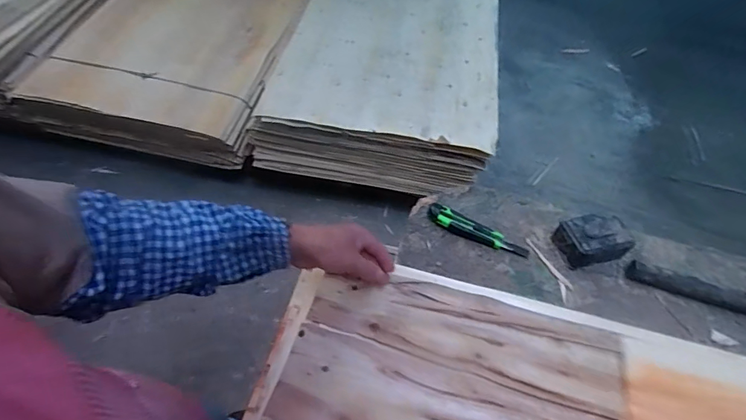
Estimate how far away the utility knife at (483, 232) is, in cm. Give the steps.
Opposite edges: (428, 209), (526, 257)
Real size across the line of sight ≈ 20.0 cm
Size in the image = √((526 − 428)² + (257 − 209)²) = 109 px
Focal length ≈ 410 px
Distance = focal length × real size / size in the image = 410 × 20.0 / 109 = 75.2 cm
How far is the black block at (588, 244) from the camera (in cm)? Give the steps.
Opposite edges: (557, 248), (627, 230)
Real size across the line of sight ≈ 12.9 cm
Size in the image = √((627 − 557)² + (248 − 230)²) = 72 px
Distance = focal length × real size / size in the image = 410 × 12.9 / 72 = 73.5 cm
